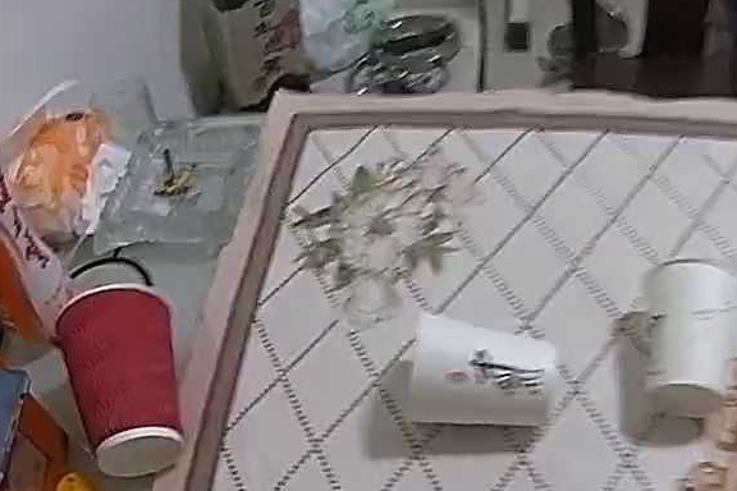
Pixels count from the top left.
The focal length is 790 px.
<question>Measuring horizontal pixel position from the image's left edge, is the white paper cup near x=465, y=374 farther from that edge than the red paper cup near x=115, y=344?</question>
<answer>Yes.</answer>
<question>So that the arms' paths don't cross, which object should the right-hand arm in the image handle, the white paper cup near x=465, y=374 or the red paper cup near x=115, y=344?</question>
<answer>The white paper cup.</answer>
